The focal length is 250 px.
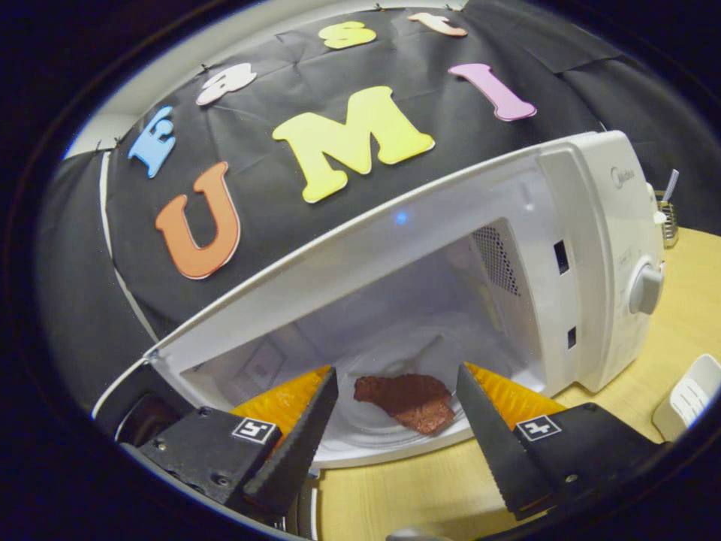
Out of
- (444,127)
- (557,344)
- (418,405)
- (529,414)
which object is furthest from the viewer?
(444,127)

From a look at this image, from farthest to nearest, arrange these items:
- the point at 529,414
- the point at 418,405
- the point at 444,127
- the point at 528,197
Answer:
the point at 444,127 → the point at 418,405 → the point at 528,197 → the point at 529,414

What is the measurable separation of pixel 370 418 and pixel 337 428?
0.045 m

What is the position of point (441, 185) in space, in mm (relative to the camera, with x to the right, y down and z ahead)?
(34, -42, 93)

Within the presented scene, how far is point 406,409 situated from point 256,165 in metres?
0.651

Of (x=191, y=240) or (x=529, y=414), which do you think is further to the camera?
(x=191, y=240)

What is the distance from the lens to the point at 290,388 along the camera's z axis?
0.111 metres

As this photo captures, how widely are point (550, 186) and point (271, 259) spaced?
550mm

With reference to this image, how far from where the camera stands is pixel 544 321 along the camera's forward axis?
12.7 centimetres

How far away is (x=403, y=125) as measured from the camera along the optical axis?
515 millimetres

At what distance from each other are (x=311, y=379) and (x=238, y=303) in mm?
63

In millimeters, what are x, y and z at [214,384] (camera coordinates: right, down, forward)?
(-121, 100, 144)

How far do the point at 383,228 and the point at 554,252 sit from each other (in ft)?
0.344

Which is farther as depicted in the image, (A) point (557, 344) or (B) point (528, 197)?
(A) point (557, 344)

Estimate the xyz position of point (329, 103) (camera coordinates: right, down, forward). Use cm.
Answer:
(-10.7, -54.0, 52.0)

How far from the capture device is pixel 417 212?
9.7 cm

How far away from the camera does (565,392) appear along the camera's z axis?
0.152m

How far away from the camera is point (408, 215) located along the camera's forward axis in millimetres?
98

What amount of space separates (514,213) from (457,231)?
0.035 m

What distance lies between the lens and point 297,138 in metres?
0.535

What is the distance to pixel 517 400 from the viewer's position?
0.250 feet

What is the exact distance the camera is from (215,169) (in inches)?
19.75

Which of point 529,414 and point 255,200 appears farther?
point 255,200
